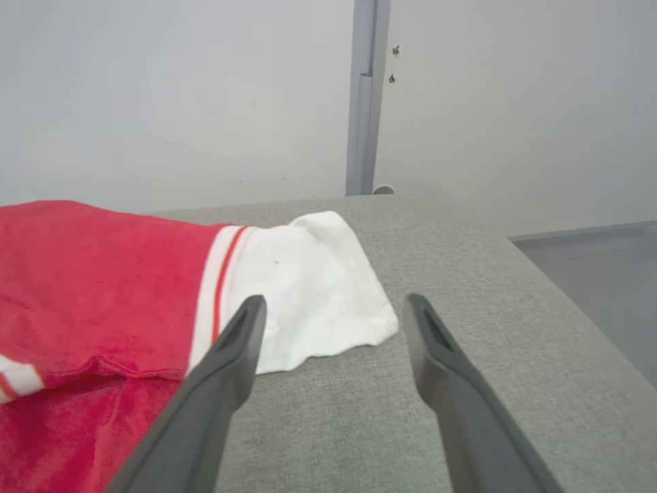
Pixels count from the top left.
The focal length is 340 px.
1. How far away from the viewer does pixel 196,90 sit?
43.3 cm
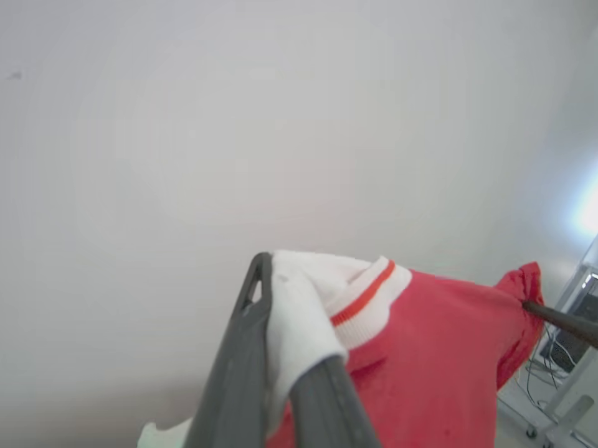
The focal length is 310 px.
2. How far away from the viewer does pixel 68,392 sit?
29.8 cm
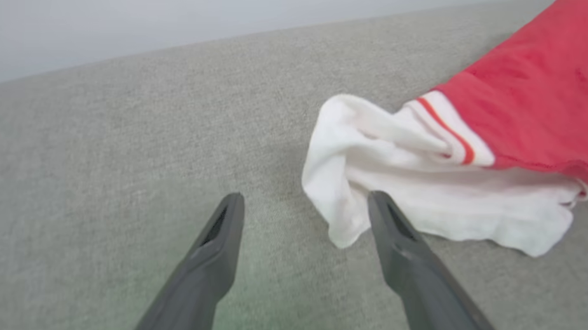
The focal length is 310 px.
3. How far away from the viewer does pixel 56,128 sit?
23.7 cm
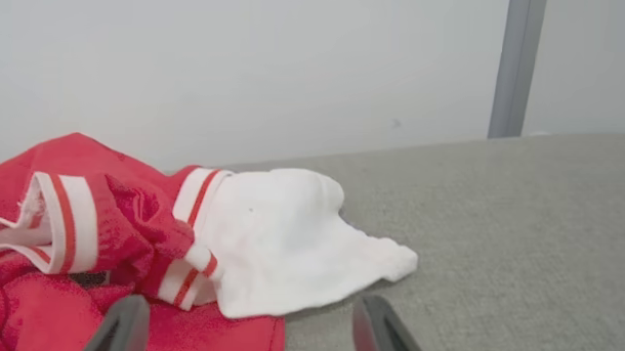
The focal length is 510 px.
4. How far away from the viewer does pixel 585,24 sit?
60.7 cm
